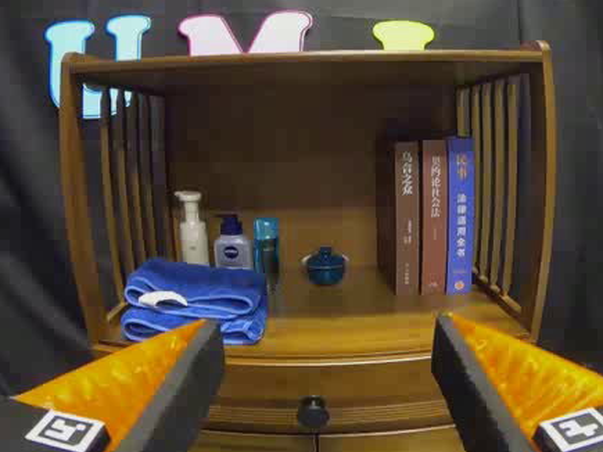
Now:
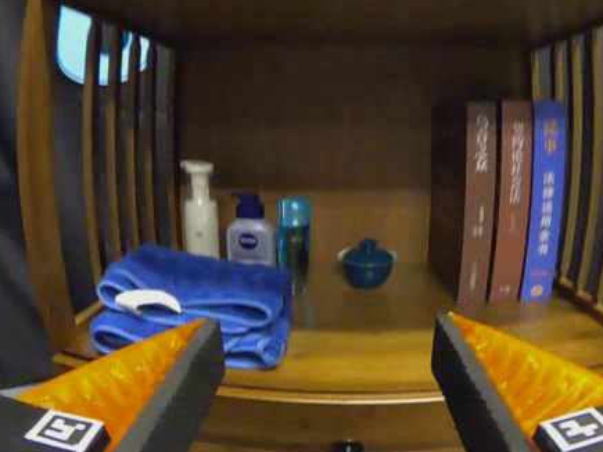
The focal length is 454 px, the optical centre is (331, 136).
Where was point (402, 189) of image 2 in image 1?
[353, 207]
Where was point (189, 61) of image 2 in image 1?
[175, 107]
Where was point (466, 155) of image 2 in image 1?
[395, 182]
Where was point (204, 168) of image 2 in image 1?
[194, 196]
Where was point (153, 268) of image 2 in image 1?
[161, 275]
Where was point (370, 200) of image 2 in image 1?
[327, 216]
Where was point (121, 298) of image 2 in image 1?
[143, 298]
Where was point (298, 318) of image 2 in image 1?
[273, 308]
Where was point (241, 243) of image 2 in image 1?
[226, 253]
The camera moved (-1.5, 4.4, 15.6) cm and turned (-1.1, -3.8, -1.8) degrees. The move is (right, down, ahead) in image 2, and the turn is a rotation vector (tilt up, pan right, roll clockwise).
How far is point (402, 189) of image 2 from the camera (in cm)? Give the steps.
Match in image 1: (353, 207)
Lens distortion: too large to triangulate
Depth ≈ 64.0 cm
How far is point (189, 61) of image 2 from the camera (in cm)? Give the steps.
Match in image 1: (175, 107)
Lens distortion: too large to triangulate
Depth ≈ 65.4 cm
